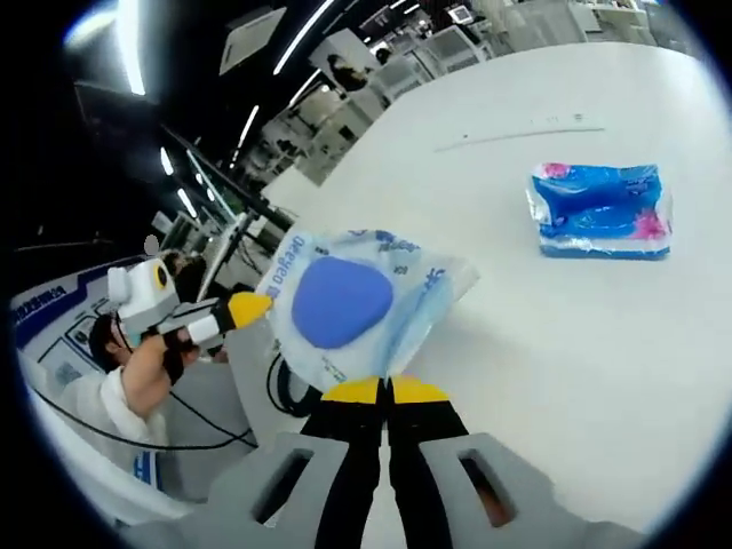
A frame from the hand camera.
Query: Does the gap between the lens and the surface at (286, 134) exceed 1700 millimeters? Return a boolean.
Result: true
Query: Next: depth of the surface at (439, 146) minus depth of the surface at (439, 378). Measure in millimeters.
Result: Looks like 207 millimeters.
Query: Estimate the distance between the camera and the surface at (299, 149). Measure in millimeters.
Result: 4355 millimeters from the camera.
